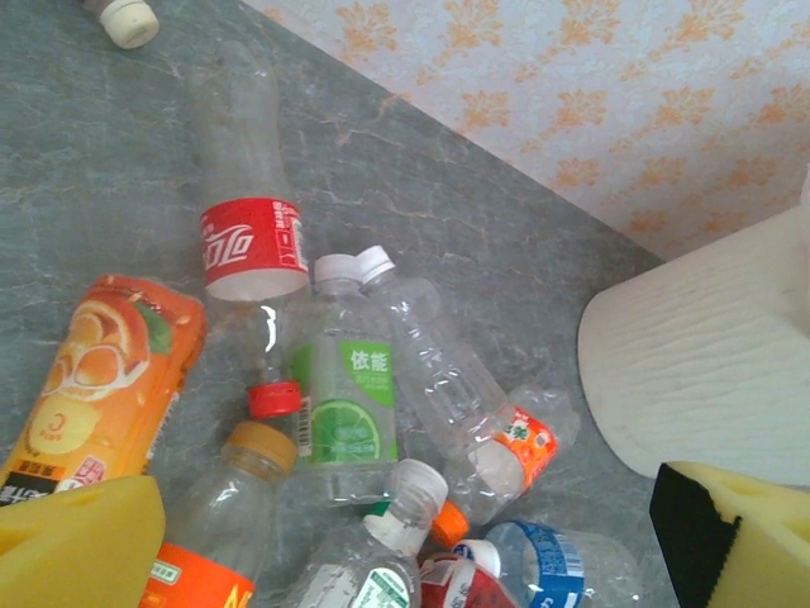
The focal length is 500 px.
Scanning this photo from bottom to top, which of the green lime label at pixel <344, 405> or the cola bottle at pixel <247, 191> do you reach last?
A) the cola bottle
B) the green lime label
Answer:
A) the cola bottle
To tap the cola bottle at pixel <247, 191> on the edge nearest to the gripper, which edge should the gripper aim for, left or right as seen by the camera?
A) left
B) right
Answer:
B) right
